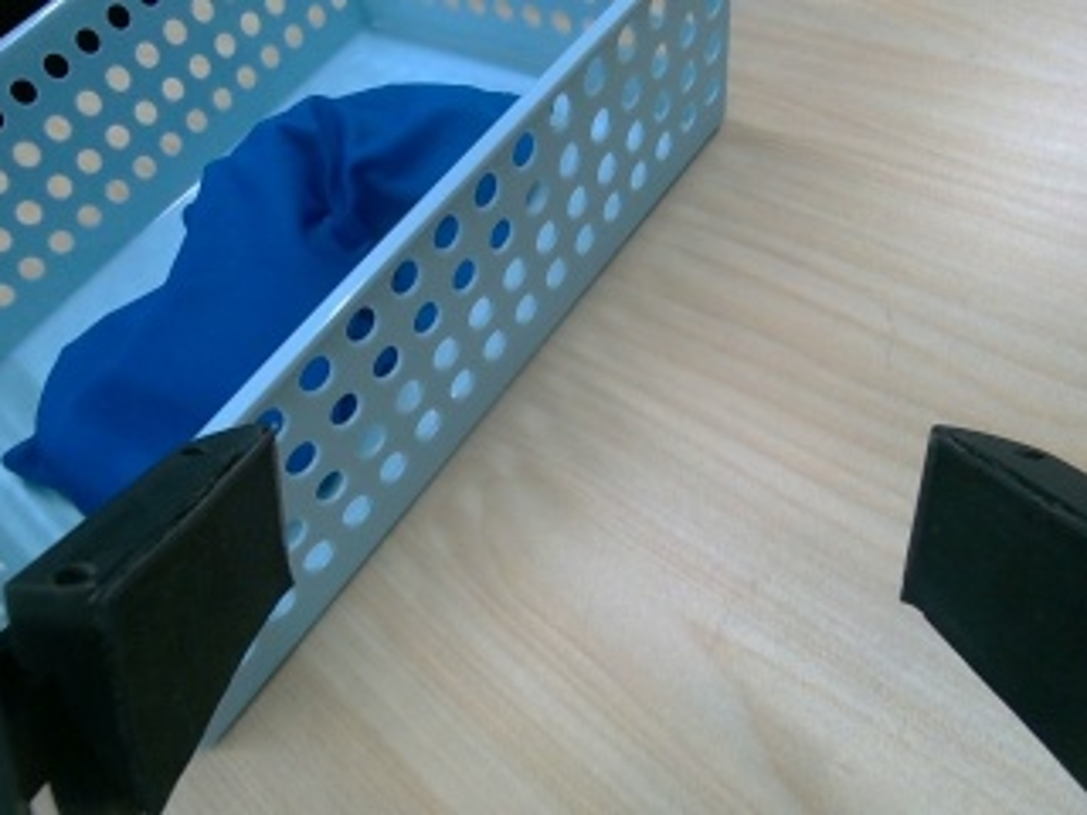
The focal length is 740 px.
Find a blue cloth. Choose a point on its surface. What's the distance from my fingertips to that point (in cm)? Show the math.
Where the fingertips would meet: pixel (583, 450), depth ≈ 11.2 cm
Blue cloth: pixel (307, 195), depth ≈ 23.8 cm
Forward = object depth - fingertip depth = 23.8 - 11.2 = 12.6 cm
Right of the fingertips ≈ -7.9 cm
Down from the fingertips ≈ -7.5 cm
Straight-line distance = sqrt(forward^2 + right^2 + down^2) = sqrt(12.6^2 + (-7.9)^2 + (-7.5)^2) = 16.7 cm
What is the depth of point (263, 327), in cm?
21.8
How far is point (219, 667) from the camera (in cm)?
7.9
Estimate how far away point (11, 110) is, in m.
0.261
